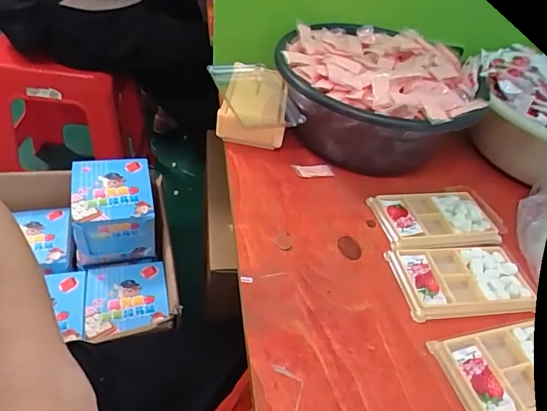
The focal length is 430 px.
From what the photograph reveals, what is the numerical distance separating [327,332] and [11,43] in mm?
977

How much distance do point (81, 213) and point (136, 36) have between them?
43.6cm

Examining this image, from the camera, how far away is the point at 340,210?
1.579ft

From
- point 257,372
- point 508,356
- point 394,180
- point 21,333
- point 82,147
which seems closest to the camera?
point 21,333

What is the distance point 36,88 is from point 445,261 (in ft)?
3.09

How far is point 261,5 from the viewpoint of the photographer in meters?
0.48

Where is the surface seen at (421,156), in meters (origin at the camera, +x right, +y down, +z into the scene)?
(0.186, -0.062, 0.535)

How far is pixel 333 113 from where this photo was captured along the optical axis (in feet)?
1.56

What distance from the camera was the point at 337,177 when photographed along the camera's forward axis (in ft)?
1.69

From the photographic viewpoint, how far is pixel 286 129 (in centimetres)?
52.0

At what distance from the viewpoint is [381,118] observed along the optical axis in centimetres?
44.8

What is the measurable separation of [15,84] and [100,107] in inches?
7.20

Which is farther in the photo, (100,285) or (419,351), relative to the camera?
(100,285)

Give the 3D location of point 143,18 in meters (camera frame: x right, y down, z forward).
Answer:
(-0.291, -0.417, 0.948)

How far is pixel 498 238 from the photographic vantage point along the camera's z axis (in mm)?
475

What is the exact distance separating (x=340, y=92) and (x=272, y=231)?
18.1 cm

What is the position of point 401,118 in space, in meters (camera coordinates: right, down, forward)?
(0.134, -0.090, 0.444)

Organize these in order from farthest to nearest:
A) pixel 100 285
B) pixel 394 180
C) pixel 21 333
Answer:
pixel 100 285 → pixel 394 180 → pixel 21 333

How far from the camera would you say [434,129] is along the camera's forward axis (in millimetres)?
454

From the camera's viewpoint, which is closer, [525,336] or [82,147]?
[525,336]

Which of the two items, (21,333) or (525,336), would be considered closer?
(21,333)

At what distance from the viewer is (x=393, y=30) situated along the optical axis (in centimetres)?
54.1

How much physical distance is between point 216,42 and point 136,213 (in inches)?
13.31
